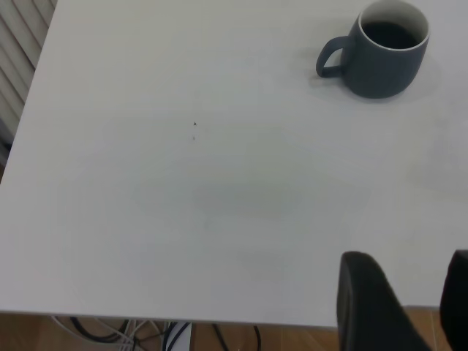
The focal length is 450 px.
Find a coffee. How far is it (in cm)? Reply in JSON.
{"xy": [390, 36], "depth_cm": 54.4}
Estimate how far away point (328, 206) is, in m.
0.512
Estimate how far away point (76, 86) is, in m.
0.594
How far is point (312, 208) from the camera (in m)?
0.511
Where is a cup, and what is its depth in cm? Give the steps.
Location: (373, 69)
Edges: (349, 33), (419, 66)
Size in the image = √((419 - 349)² + (66 - 33)²) = 77 px
Physical size ≈ 9.1 cm
Distance from the camera = focal length × physical size / size in the image = 450 × 9.1 / 77 = 53.2 cm
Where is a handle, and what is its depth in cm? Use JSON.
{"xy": [338, 43], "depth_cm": 52.1}
